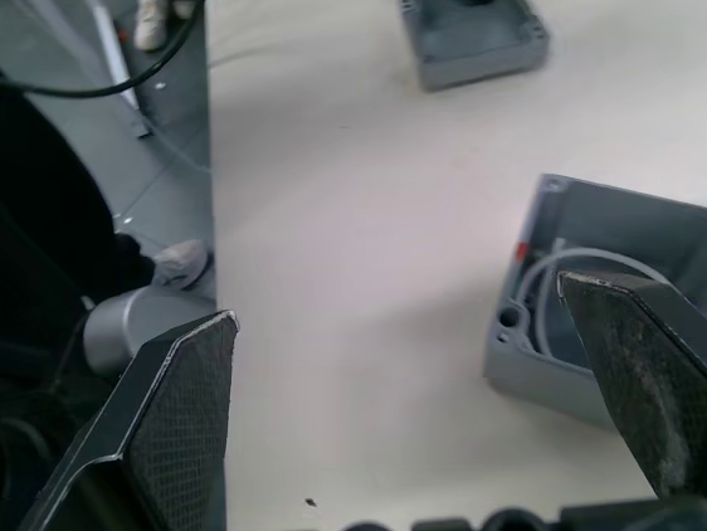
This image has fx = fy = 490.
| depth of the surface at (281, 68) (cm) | 31.3 |
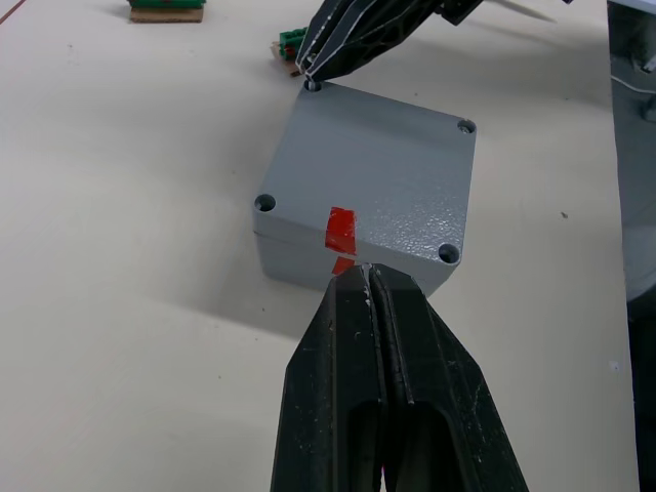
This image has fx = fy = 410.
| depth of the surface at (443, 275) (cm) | 14.3 |
